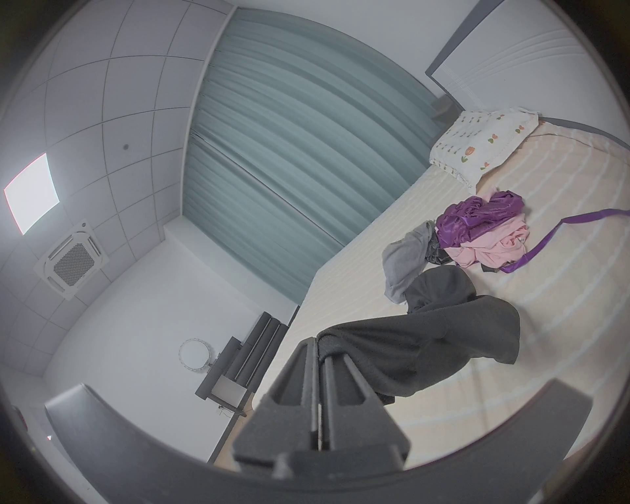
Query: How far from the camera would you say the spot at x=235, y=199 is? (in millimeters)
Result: 2100 mm
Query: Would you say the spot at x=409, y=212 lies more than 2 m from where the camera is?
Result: Nope
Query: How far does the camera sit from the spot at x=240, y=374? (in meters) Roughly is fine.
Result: 1.98 m
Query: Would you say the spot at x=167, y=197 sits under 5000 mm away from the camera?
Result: Yep
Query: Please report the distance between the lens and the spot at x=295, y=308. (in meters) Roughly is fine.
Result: 3.01 m
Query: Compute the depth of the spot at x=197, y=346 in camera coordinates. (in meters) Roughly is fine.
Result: 2.14 m
